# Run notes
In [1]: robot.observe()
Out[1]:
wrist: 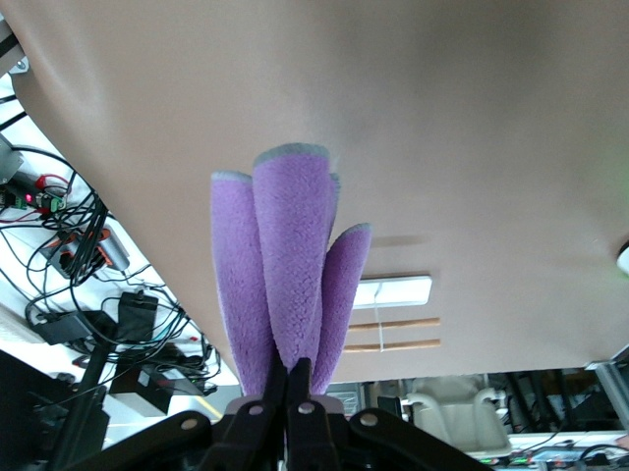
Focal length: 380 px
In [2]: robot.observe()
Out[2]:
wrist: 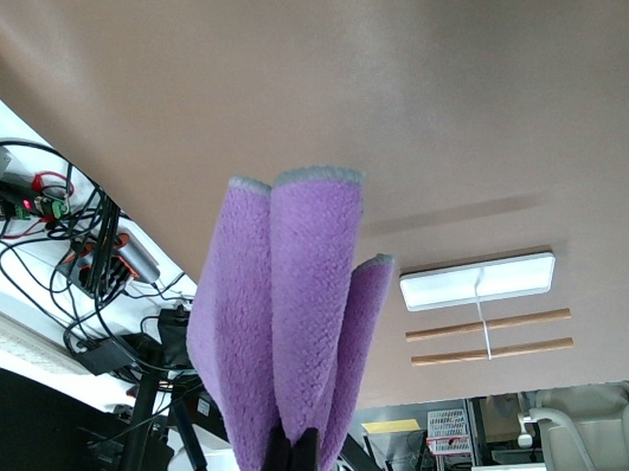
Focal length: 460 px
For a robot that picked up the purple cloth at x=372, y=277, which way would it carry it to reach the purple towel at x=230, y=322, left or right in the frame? left
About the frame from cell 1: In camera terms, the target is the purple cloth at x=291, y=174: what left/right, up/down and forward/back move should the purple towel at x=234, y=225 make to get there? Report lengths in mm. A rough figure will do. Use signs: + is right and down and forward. +26, -22, -10
